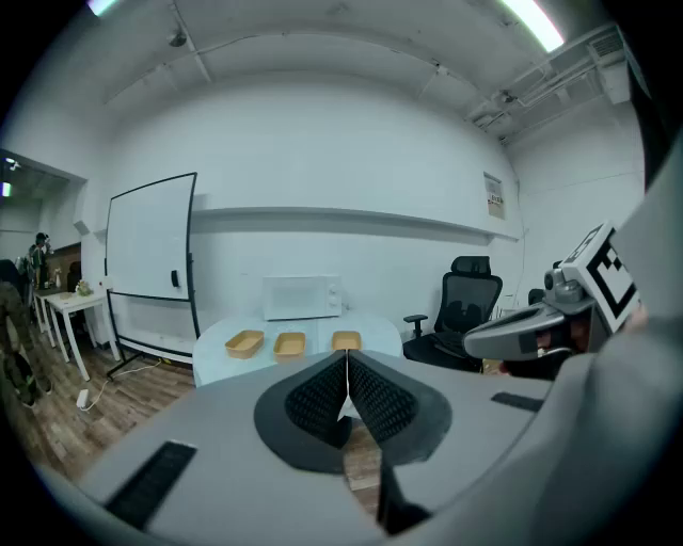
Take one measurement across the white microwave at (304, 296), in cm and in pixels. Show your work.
Physical span: about 44.6 cm
Edges: (262, 298), (340, 296)
Span in pixels = sqrt((340 - 262)^2 + (298 - 296)^2) = 78 px
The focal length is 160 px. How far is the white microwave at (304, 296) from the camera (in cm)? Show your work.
Distance = focal length * physical span / span in pixels = 160 * 44.6 / 78 = 91.5 cm
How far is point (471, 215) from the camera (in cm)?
137.1
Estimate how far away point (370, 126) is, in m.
1.129
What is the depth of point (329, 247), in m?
1.292
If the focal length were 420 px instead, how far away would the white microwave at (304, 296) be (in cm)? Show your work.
Distance = focal length * physical span / span in pixels = 420 * 44.6 / 78 = 240.2 cm
